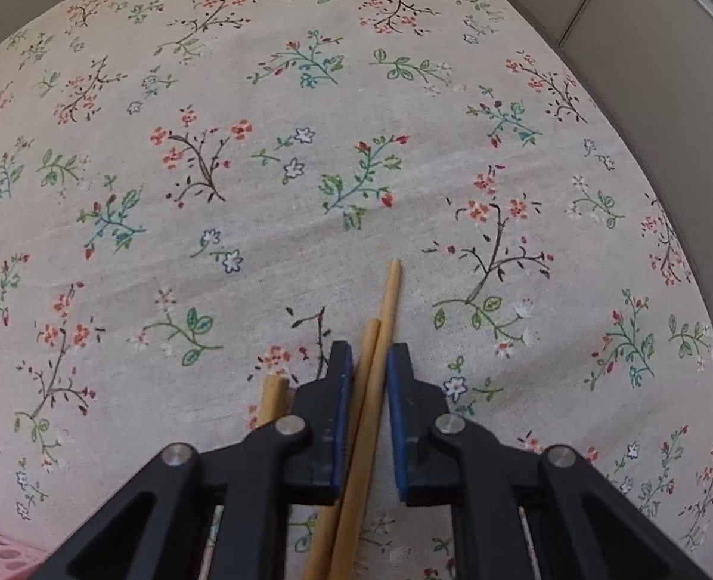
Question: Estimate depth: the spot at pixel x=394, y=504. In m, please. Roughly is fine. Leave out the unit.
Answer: 0.11

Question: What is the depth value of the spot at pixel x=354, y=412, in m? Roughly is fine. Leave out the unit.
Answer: 0.11

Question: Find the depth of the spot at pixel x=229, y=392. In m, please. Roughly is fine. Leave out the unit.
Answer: 0.12

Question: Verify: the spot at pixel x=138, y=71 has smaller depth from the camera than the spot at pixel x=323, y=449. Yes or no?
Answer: no

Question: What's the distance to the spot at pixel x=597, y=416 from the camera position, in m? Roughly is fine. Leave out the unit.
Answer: 0.12

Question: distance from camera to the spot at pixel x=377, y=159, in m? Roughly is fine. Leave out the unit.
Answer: 0.15

